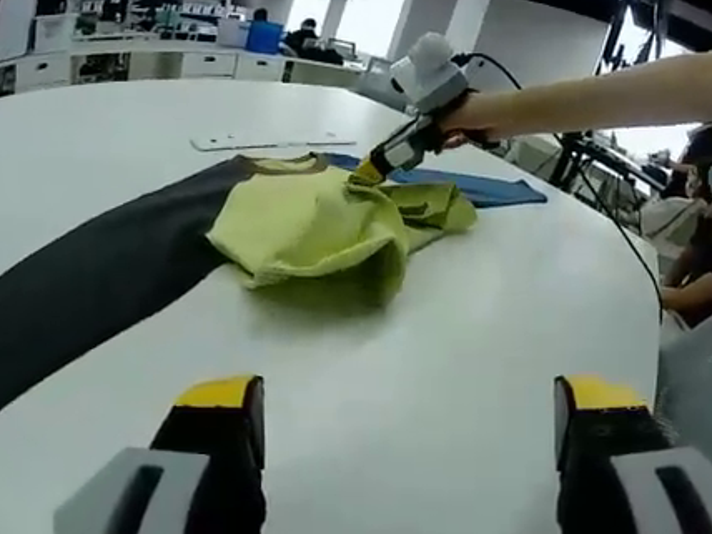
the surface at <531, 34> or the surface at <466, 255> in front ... surface at <466, 255>
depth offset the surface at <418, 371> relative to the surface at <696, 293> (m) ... -0.36
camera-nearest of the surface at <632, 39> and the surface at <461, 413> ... surface at <461, 413>
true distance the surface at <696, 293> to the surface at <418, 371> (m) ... 0.89
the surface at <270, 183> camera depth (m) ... 0.37
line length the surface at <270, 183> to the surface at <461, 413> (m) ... 0.29
